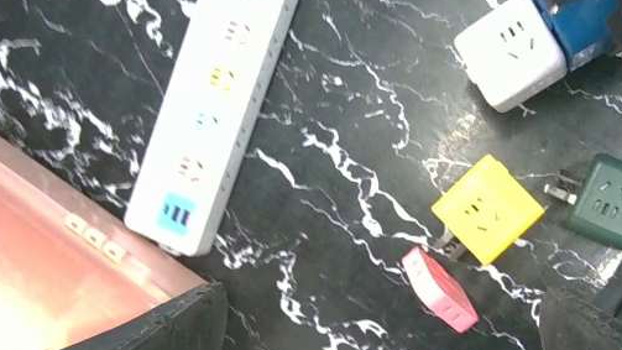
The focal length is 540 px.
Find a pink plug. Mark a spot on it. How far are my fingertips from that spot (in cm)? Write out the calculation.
Where the fingertips would meet: pixel (379, 297), depth ~ 14.9 cm
Pink plug: pixel (435, 287), depth ~ 38.3 cm
Ahead = object depth - fingertip depth = 38.3 - 14.9 = 23.4 cm
Right of the fingertips ~ 3.6 cm
Down from the fingertips ~ 2.1 cm
Total distance = sqrt(ahead**2 + right**2 + down**2) = sqrt(23.4**2 + 3.6**2 + 2.1**2) = 23.8 cm
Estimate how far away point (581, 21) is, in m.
0.332
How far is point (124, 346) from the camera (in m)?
0.098
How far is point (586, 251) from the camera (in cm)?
42.9
